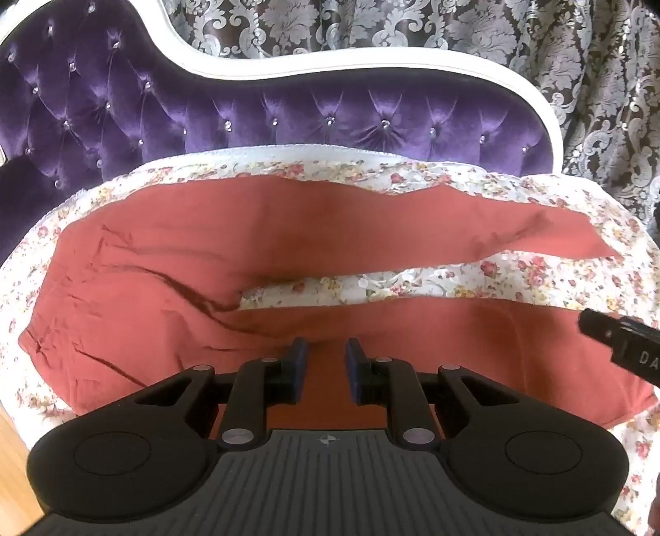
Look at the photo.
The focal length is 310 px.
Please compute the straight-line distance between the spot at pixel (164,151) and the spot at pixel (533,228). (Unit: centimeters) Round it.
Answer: 70 cm
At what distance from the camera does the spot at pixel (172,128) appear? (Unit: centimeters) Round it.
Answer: 52 cm
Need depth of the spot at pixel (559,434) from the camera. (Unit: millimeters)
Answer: 48 mm
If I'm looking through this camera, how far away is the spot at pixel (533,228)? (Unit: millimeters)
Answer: 386 mm
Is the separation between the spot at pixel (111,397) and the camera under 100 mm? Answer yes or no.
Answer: No
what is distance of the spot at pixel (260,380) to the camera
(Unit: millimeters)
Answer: 88 mm
